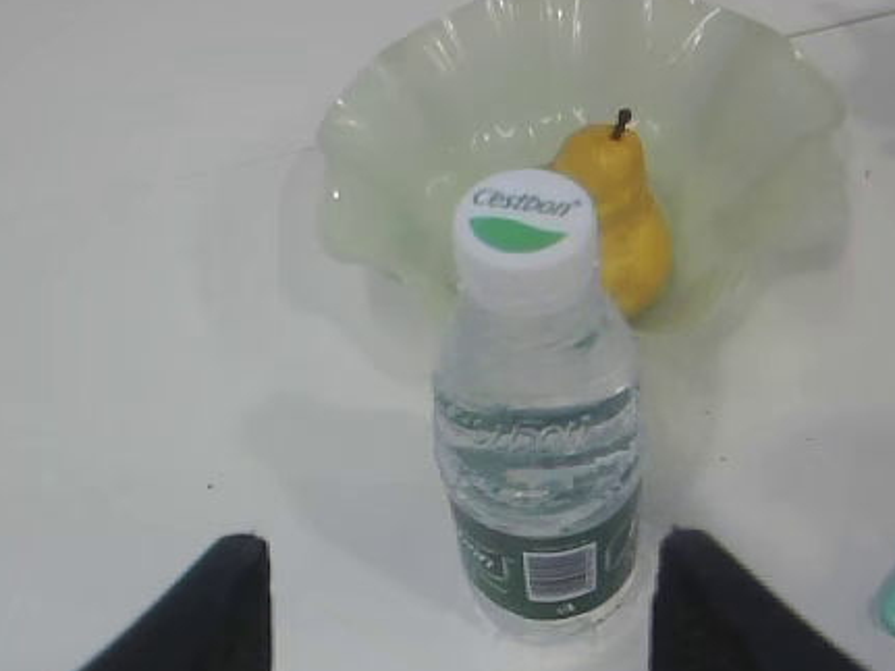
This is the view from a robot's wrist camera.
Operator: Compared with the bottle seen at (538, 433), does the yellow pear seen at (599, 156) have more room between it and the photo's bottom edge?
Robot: Yes.
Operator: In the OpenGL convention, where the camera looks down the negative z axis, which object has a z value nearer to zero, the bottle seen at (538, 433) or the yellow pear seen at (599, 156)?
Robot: The bottle.
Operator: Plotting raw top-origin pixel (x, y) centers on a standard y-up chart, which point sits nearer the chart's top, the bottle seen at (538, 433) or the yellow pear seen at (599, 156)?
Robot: The bottle.
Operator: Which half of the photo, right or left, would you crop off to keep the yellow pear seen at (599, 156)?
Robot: Left.
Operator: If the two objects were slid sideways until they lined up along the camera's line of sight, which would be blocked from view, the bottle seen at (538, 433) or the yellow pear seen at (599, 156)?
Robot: The yellow pear.
